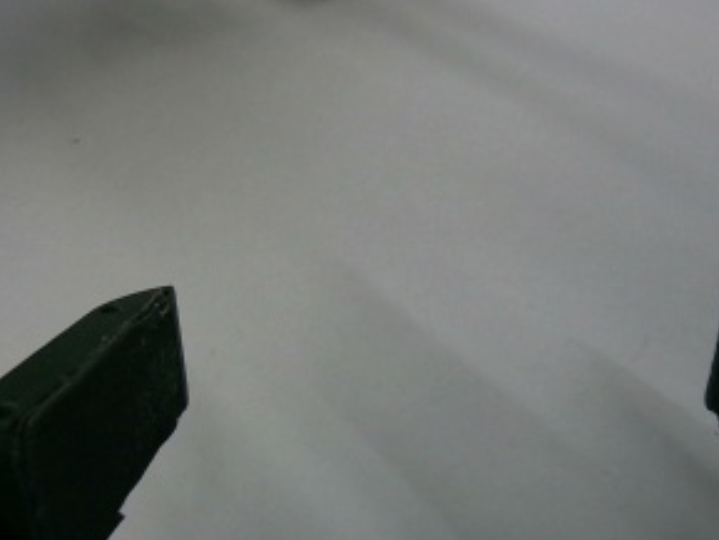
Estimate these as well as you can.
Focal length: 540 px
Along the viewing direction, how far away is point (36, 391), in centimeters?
~6.3 cm

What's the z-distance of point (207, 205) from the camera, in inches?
~6.8 in

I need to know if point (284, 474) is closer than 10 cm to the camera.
no

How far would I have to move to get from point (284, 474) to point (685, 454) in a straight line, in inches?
~3.4 in

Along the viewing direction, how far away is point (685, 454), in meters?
~0.108 m

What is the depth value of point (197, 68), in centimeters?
~20.9 cm

